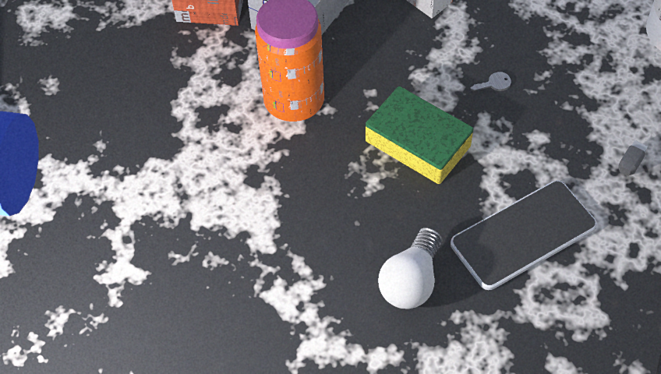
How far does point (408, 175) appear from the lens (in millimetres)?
1153

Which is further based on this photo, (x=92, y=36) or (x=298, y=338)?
(x=92, y=36)

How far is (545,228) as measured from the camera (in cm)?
110.4

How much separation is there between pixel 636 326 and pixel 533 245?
0.13 metres

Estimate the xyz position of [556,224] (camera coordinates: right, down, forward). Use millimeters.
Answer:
(237, 39, 1106)

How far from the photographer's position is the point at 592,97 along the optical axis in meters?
1.20

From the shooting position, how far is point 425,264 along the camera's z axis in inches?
40.94

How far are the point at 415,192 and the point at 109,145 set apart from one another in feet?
1.14

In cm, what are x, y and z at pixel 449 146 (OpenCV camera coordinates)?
(12.7, -4.4, 113.1)

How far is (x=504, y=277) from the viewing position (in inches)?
42.29

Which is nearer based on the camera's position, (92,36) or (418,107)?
(418,107)

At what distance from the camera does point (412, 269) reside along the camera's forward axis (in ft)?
3.38

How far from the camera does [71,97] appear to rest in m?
1.22

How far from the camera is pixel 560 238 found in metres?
1.10

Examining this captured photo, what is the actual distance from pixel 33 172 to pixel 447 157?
0.49 m

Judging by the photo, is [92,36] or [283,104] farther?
[92,36]

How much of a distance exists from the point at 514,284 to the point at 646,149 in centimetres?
22.2
